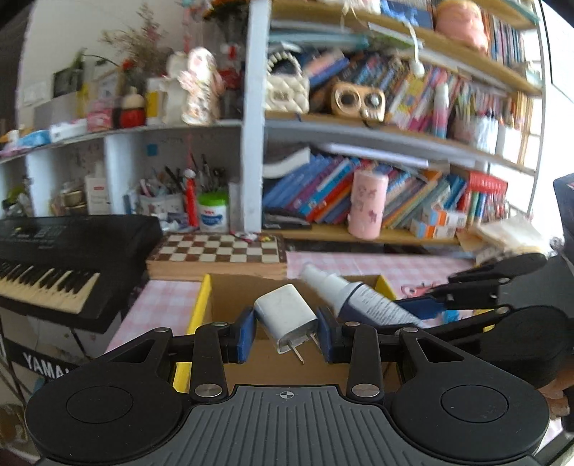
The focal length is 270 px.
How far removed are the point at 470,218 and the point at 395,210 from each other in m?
0.276

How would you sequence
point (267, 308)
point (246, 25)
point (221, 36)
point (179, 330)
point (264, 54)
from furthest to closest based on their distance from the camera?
point (221, 36)
point (246, 25)
point (264, 54)
point (179, 330)
point (267, 308)

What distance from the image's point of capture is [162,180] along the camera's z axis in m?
0.738

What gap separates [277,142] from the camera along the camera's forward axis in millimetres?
786

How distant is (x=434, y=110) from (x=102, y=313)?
34.75 inches

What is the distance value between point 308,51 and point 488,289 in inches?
23.80

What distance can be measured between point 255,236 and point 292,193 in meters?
0.160

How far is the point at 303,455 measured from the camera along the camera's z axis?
4.0 cm

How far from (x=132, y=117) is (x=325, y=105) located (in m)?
0.475

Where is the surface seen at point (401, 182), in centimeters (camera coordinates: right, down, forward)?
(31.0, -17.6, 67.4)

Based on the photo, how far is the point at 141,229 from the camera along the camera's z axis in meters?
0.573

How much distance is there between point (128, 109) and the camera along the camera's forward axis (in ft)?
1.701

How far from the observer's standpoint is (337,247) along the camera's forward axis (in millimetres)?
711

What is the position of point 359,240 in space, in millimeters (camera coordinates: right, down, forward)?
(180, -17, 666)

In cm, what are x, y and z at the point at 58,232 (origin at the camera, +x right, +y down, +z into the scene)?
(-63.7, -3.9, 53.6)

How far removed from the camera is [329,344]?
0.321 feet

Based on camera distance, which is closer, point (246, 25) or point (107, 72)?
point (246, 25)

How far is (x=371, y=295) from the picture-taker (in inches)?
6.71

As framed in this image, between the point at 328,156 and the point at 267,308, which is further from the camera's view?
the point at 328,156

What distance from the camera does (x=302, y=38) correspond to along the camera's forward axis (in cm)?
45.3

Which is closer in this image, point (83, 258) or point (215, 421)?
point (215, 421)

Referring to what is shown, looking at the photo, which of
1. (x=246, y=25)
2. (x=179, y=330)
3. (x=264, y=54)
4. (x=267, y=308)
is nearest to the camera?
(x=267, y=308)

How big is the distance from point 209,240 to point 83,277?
0.298 meters
